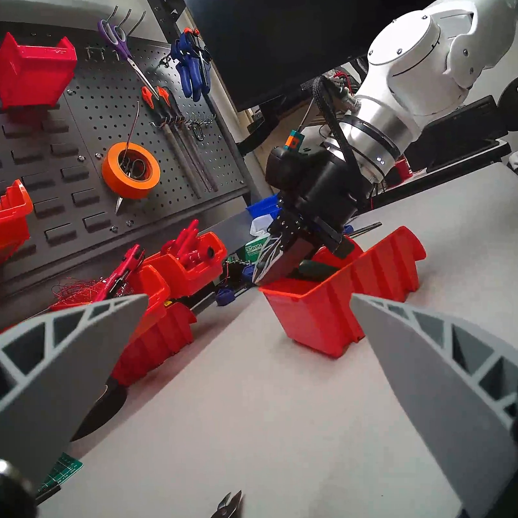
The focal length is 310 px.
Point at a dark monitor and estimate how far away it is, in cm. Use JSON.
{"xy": [298, 7], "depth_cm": 72.3}
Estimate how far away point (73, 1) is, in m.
0.826
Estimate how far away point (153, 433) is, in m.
0.295
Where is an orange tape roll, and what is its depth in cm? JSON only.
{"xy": [125, 186], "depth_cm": 59.4}
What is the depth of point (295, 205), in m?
0.325
